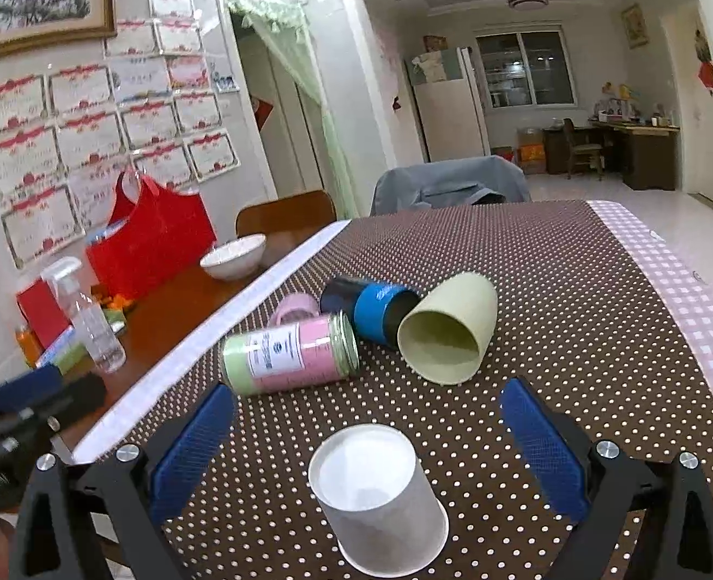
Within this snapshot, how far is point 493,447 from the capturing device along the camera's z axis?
215 millimetres

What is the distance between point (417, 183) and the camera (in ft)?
3.36

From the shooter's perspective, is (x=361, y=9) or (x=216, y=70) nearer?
(x=216, y=70)

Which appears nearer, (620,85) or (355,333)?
(355,333)

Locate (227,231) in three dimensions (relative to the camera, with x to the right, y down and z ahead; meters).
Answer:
(-0.575, -0.261, 1.411)

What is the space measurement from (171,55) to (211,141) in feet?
1.52

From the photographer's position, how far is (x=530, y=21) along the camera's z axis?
309.6 cm

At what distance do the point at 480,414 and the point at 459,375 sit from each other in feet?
0.16

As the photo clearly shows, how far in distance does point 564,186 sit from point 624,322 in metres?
3.75

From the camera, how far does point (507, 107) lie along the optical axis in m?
3.94

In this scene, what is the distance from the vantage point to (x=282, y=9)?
5.354 feet

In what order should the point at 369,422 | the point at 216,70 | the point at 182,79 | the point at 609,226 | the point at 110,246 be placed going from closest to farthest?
the point at 369,422 → the point at 609,226 → the point at 110,246 → the point at 182,79 → the point at 216,70

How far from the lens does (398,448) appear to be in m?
0.15

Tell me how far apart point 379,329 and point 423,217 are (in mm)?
488

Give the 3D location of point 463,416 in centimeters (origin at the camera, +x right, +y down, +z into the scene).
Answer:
(8.6, 10.3, 25.3)

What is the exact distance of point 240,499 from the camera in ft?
0.72

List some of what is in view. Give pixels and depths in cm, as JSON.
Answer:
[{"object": "brown dotted tablecloth", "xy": [557, 288], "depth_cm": 37.0}, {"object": "white paper cup", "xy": [380, 501], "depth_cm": 12.4}]

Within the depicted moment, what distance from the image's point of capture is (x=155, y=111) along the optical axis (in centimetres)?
100.1
